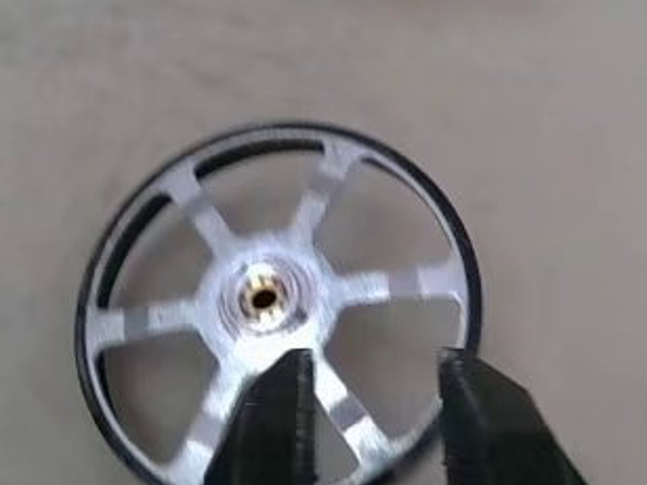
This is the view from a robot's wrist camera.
Input: Identify whichever of the spot at pixel (204, 177) and the spot at pixel (496, 462) lies farther from the camera.
Output: Probably the spot at pixel (204, 177).
Input: Could you estimate how far the spot at pixel (120, 129) is from the camera, in centimeters?
Output: Roughly 20.4 centimetres.
Input: What distance separates the spot at pixel (337, 143) from the camera, in centimeters?
Output: Looks like 17.8 centimetres.
Input: From the camera, how far is the spot at pixel (276, 282), in centimeters?
Output: The depth is 16.1 centimetres.
Input: How far is it from the spot at pixel (120, 129) over to the spot at pixel (230, 252), in centimeters?
Output: About 5.9 centimetres, straight-line.
